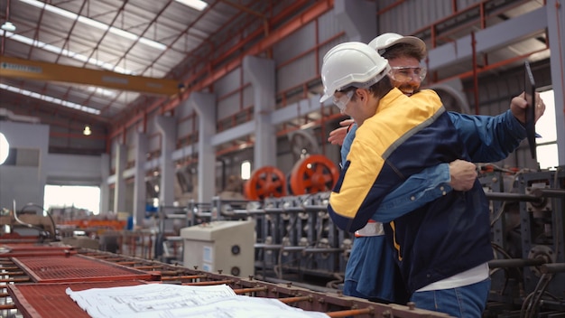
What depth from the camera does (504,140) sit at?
1.79 meters

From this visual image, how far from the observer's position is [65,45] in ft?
60.5

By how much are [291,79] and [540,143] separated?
6.69 m

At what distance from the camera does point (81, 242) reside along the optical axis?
6.86 meters

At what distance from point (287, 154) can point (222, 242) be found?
1051 centimetres

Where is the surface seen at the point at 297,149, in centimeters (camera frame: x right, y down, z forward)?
(37, -24, 1222)

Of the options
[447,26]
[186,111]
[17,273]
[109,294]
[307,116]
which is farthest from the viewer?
[186,111]

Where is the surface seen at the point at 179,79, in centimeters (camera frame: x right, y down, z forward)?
(-420, -324, 1983)

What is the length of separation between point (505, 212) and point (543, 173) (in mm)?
616

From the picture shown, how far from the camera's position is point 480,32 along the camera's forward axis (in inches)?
310

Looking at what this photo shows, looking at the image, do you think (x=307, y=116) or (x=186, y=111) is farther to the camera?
(x=186, y=111)

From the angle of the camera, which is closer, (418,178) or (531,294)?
(418,178)

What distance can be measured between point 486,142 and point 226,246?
5146 mm

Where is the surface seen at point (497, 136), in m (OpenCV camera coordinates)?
(0.79, -0.08, 1.80)

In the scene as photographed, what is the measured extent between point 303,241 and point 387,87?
6277 mm

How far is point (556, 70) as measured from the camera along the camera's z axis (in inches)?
245

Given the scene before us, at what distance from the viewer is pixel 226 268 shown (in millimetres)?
6570

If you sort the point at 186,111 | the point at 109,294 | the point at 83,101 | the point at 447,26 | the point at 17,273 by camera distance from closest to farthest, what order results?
the point at 109,294, the point at 17,273, the point at 447,26, the point at 186,111, the point at 83,101

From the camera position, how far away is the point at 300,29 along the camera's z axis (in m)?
13.2

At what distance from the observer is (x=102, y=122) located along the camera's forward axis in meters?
28.9

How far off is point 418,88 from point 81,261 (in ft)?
7.15

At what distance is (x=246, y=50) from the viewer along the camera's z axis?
15.3m

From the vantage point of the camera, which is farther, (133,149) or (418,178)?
(133,149)
